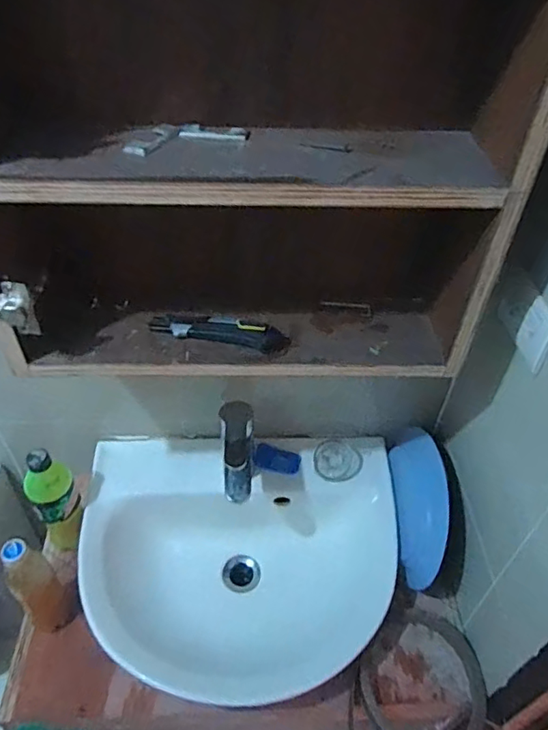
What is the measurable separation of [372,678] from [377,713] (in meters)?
0.04

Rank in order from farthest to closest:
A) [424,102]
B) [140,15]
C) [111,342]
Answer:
1. [111,342]
2. [424,102]
3. [140,15]

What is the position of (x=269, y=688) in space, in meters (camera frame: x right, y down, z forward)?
(-0.006, 0.419, 0.688)

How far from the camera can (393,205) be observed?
0.47 metres

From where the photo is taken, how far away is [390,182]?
1.531 feet

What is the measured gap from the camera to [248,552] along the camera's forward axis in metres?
0.88

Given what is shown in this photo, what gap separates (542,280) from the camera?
0.58 m

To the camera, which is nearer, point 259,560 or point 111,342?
point 111,342

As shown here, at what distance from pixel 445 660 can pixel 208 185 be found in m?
0.70

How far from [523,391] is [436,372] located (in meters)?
0.11

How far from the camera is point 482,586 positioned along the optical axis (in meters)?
0.73

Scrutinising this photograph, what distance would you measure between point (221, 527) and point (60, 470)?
0.28 m

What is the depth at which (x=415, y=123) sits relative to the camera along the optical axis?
548mm

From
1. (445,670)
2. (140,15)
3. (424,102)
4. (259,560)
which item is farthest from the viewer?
(259,560)

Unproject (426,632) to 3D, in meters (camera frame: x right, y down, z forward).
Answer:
(0.217, 0.382, 0.759)

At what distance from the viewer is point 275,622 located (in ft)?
2.59

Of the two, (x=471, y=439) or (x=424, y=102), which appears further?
(x=471, y=439)

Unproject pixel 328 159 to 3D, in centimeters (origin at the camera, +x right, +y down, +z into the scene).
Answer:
(4.9, -18.6, 49.0)

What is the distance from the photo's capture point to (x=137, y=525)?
2.767ft

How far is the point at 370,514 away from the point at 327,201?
0.54 m

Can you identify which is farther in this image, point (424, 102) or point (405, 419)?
point (405, 419)

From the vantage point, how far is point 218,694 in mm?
685

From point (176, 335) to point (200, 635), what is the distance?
0.45 meters
